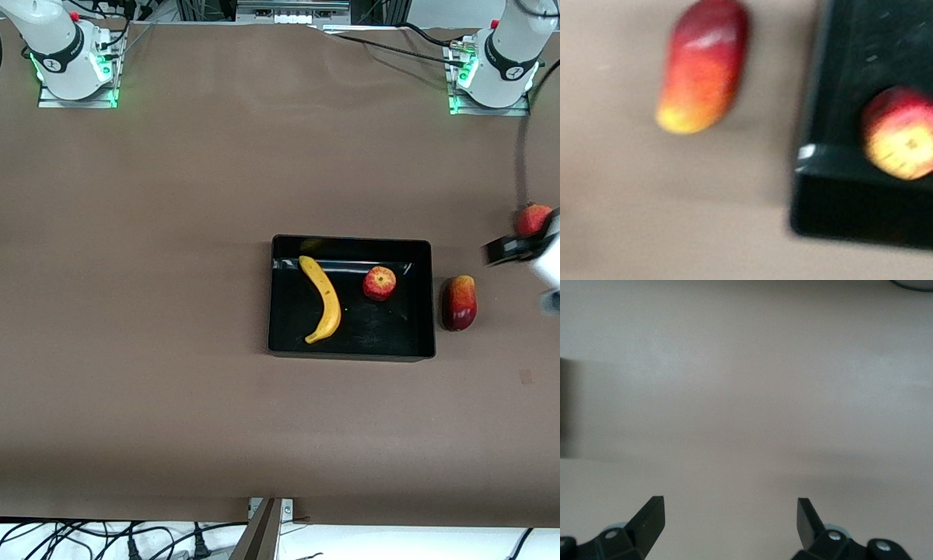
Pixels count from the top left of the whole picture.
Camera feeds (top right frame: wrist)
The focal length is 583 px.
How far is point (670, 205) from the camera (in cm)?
54.9
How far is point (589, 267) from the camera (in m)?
0.571
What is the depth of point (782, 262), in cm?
56.8
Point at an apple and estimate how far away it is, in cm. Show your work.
Position in the image: (908, 132)
Edge pixels: (882, 171), (927, 99)
Size in pixels = sqrt((927 - 882)^2 + (171 - 99)^2) = 85 px
Real size: about 6.8 cm
Depth = focal length * real size / size in pixels = 583 * 6.8 / 85 = 46.6 cm
